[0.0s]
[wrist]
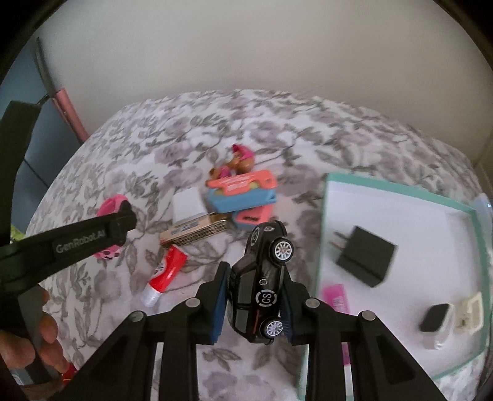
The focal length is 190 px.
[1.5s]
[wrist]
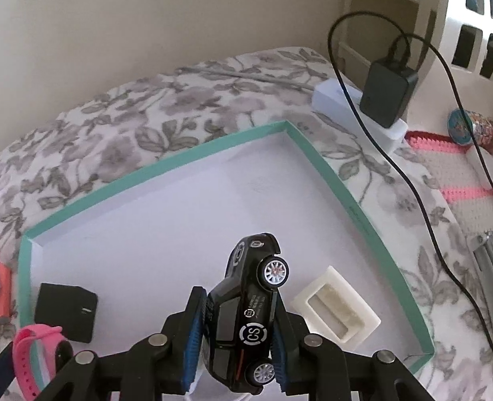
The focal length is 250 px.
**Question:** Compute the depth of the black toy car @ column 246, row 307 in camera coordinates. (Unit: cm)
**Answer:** 8.7

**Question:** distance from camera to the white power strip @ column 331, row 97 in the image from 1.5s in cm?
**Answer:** 25.4

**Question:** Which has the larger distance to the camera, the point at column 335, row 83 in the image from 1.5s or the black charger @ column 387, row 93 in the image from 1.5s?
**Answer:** point at column 335, row 83 in the image from 1.5s

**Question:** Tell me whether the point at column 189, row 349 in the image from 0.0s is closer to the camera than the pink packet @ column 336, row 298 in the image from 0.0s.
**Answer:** Yes

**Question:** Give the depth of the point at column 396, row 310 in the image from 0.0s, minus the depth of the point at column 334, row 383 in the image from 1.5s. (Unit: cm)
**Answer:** 8.3

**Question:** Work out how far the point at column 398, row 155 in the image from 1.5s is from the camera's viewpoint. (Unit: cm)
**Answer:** 23.8

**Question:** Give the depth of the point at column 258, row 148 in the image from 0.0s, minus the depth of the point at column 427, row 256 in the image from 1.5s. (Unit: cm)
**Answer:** 10.7

